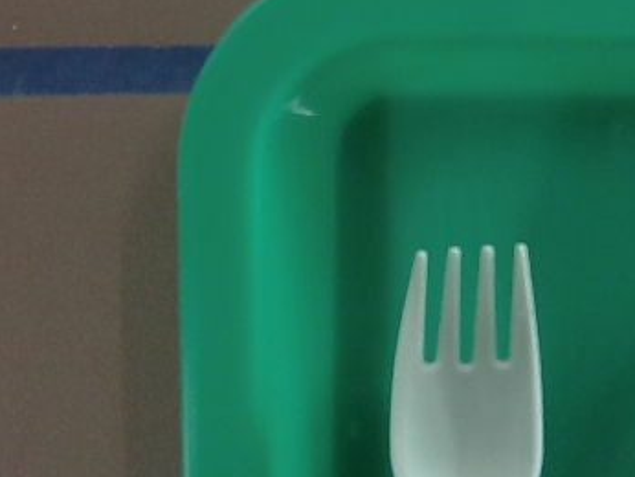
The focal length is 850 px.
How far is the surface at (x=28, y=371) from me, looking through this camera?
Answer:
Around 19.0 centimeters.
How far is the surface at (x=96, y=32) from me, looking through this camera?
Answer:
Around 17.5 centimeters.
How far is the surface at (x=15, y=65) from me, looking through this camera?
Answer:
Around 17.7 centimeters.
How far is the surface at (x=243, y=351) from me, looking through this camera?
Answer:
Around 14.8 centimeters.
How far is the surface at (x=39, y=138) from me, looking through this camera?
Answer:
Around 18.0 centimeters.
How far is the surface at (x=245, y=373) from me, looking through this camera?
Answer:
Around 14.9 centimeters.
